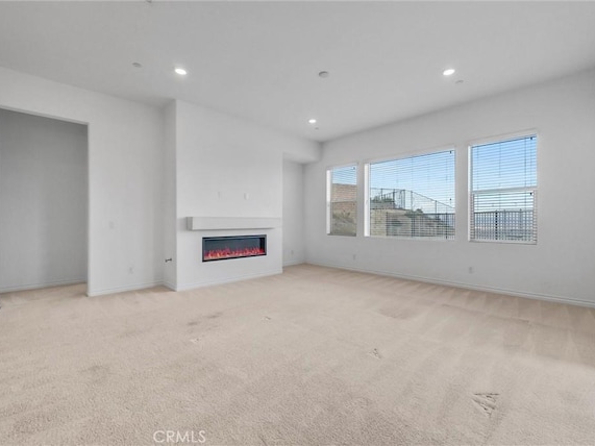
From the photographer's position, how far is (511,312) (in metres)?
3.38

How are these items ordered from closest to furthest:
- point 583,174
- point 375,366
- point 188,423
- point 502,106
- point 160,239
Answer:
point 188,423 → point 375,366 → point 583,174 → point 502,106 → point 160,239

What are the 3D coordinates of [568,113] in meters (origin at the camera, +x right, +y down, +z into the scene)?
(3.61, -1.46, 3.60)

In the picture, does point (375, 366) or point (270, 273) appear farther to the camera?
point (270, 273)

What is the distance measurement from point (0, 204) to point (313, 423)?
574 cm

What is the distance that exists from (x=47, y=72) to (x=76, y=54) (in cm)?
81

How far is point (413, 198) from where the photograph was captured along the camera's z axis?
5.42 meters

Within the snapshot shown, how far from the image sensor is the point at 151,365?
2275mm

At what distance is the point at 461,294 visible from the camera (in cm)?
420

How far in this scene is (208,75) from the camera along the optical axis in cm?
382

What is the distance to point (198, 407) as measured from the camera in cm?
175

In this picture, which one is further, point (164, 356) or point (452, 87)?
point (452, 87)

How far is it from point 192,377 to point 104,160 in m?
3.90

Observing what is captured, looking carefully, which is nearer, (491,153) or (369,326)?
(369,326)

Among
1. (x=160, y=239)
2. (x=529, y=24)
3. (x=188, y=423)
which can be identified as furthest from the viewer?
(x=160, y=239)

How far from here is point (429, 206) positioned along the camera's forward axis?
5.14m

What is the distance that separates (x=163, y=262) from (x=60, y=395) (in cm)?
329

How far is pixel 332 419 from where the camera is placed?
1618 mm

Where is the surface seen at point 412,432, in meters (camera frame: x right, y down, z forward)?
(0.62, 1.12, 1.49)

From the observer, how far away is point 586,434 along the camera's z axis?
1.43m

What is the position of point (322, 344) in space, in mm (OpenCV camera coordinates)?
(236, 1110, 2585)

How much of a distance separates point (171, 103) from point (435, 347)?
5.08 metres

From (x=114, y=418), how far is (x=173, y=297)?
8.84ft
